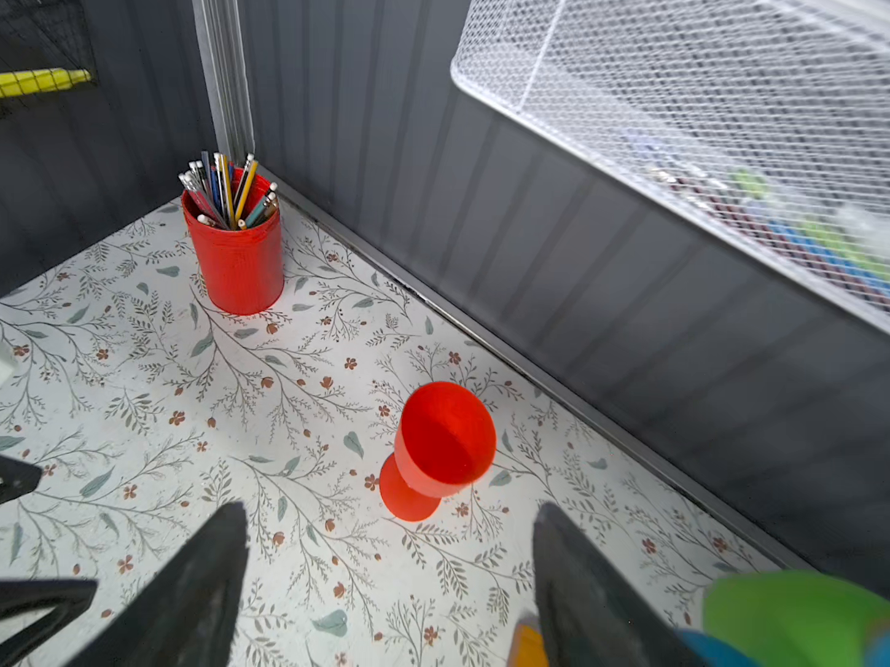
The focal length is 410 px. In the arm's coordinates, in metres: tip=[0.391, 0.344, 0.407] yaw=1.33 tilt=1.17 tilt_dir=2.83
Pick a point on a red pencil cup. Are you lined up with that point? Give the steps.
Red pencil cup: at (238, 256)
Spot straight below the gripper: (323, 626)
Gap right in the image ≈ -0.131 m
Gap up in the image ≈ 0.313 m
Image right, in the arm's axes = (cos(yaw), sin(yaw)) = (cos(1.33), sin(1.33)) = (0.238, 0.971)
Image up, in the arm's axes = (-sin(yaw), cos(yaw)) = (-0.971, 0.238)
Move = gap right × image right + gap up × image up = -0.131 × (0.238, 0.971) + 0.313 × (-0.971, 0.238) = (-0.335, -0.053) m
New position = tip + move = (0.391, 0.344) + (-0.335, -0.053) = (0.056, 0.291) m
Distance to move = √((-0.335)² + (-0.053)²) = 0.339 m
Lined up (within 0.02 m)? 0.339 ≥ 0.02, so no
